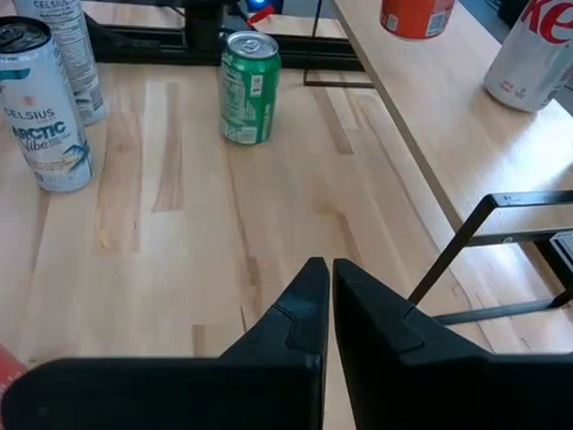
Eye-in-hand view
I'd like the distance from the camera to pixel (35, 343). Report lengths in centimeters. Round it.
31 cm
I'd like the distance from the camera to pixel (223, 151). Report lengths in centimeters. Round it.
48 cm
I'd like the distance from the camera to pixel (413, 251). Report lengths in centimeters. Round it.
42 cm
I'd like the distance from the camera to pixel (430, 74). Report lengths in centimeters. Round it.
38 cm
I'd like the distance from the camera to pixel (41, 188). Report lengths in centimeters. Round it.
41 cm
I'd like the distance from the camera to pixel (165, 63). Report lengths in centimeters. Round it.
58 cm
